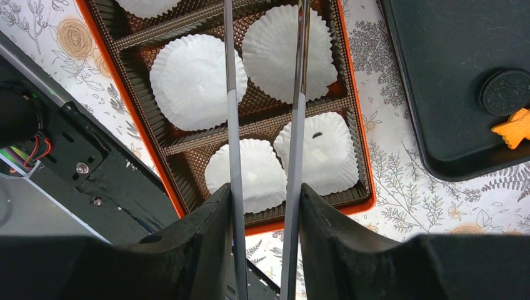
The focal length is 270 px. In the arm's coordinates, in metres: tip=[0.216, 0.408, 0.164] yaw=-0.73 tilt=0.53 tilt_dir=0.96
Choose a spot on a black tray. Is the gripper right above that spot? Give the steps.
Black tray: pixel (460, 40)
Spot straight below the gripper: (277, 124)
Error right in the image ≈ 0.175 m
Error up in the image ≈ 0.082 m
Image right, in the arm's axes = (cos(yaw), sin(yaw)) = (cos(-0.73), sin(-0.73)) = (0.745, -0.667)
Image up, in the arm's axes = (-sin(yaw), cos(yaw)) = (0.667, 0.745)
Move = error right * image right + error up * image up = 0.175 * (0.745, -0.667) + 0.082 * (0.667, 0.745) = (0.185, -0.056) m
Target = tip + move = (0.216, 0.408) + (0.185, -0.056) = (0.401, 0.352) m
Length of the move = sqrt(0.185^2 + (-0.056)^2) = 0.193 m
Lined up (within 0.02 m)? 0.193 >= 0.02, so no
